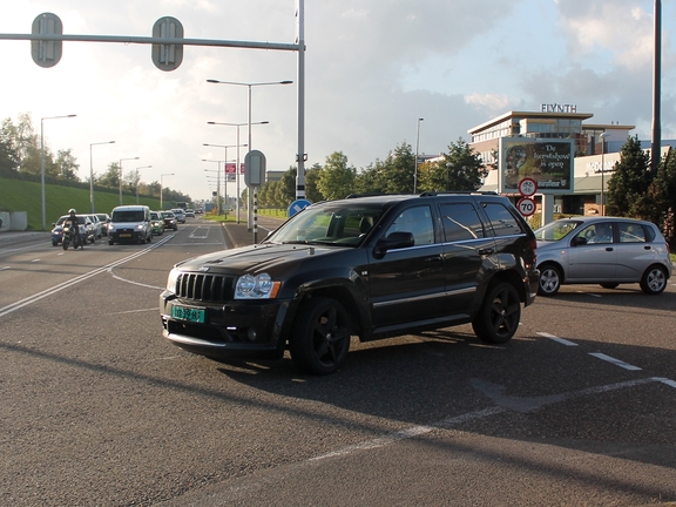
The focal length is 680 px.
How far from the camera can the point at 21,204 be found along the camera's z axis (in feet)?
244

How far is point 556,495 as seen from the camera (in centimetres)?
396

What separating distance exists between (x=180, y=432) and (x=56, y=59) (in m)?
13.1

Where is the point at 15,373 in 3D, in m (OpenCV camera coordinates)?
(-3.22, 1.20, 6.86)

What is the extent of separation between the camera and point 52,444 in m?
4.81

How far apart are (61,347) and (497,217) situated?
5.61 metres

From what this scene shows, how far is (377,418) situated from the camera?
17.8 ft

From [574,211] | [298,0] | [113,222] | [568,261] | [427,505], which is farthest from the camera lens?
[574,211]

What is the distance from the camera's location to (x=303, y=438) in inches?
194

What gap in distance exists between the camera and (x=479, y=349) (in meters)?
8.25

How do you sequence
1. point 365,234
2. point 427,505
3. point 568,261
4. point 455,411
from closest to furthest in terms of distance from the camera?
point 427,505 < point 455,411 < point 365,234 < point 568,261

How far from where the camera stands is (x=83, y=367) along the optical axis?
23.4 feet

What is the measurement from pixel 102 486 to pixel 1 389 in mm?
2801

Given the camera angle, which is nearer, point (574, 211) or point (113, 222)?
point (113, 222)

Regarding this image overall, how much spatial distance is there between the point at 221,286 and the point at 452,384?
7.84 ft

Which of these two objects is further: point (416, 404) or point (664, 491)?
point (416, 404)

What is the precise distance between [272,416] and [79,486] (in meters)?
1.72

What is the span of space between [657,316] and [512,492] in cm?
826

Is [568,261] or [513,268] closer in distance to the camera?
[513,268]

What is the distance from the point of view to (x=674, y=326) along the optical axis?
10.0 meters

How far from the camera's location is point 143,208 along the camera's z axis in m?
36.5

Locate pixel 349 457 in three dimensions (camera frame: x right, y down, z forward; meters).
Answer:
(0.07, 1.36, 4.54)

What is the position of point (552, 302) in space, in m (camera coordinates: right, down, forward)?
(4.04, 0.92, 12.81)
